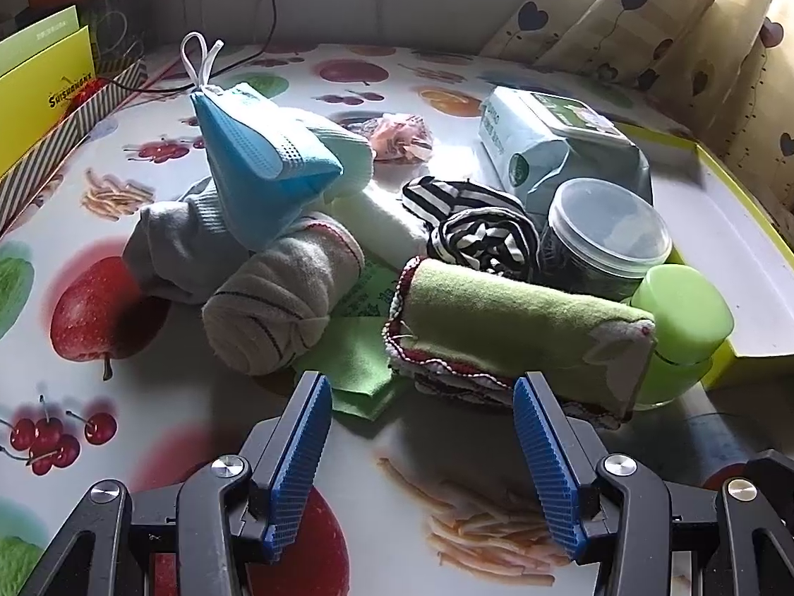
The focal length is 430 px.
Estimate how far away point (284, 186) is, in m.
0.17
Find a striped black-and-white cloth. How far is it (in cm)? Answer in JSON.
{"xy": [482, 229], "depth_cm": 22.6}
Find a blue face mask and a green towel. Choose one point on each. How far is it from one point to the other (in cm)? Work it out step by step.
Blue face mask: pixel (270, 166), depth ≈ 15.5 cm
Green towel: pixel (466, 332), depth ≈ 17.5 cm
Difference across the image ≈ 9.9 cm
Depth difference = 17.5 − 15.5 = 2.0 cm
Total distance = √(difference across the image² + depth difference²) = √(9.9² + 2.0²) = 10.1 cm
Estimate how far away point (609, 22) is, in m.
0.52
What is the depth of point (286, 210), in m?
0.17
